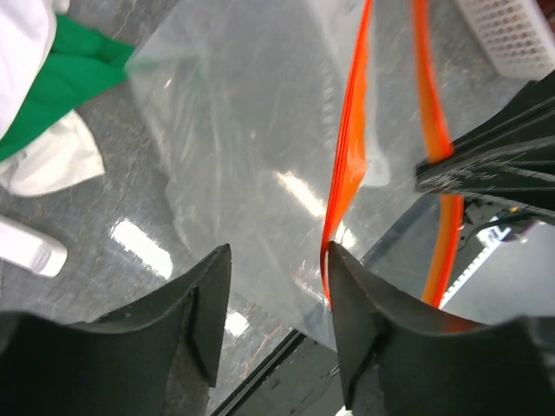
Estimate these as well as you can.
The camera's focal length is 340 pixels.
Looking at this photo, what's the depth of point x=536, y=18?

about 0.322 meters

What's the camera-distance offset of point x=217, y=393 beyond point x=194, y=68?

about 0.060 meters

What's the camera depth reading for point x=222, y=172?

about 0.366 meters

